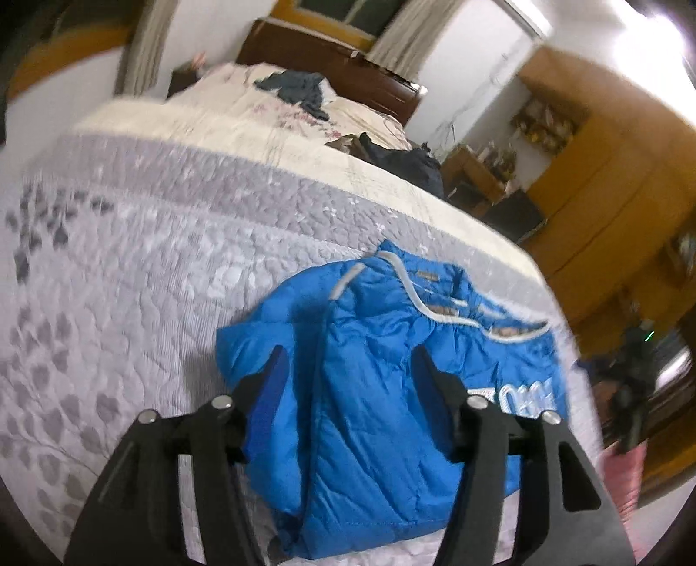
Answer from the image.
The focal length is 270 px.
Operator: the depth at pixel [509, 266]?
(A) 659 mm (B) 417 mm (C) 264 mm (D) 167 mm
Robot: A
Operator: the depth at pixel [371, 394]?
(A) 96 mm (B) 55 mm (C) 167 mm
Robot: C
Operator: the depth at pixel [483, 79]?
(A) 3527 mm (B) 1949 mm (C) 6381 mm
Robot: B
